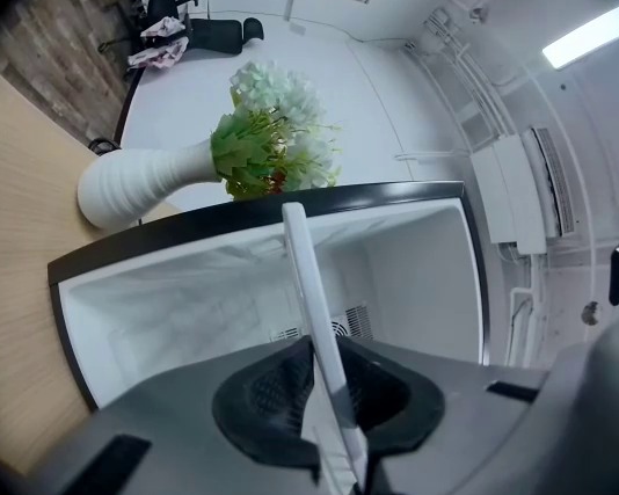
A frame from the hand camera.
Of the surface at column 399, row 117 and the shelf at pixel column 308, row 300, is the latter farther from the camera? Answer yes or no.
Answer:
no
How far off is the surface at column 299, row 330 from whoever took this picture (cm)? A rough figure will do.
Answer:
30 cm
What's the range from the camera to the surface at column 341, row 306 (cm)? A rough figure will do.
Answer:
32 cm
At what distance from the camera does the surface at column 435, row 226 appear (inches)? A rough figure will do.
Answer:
7 in
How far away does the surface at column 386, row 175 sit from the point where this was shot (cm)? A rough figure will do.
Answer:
110 cm
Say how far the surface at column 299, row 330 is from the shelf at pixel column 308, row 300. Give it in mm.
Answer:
254 mm
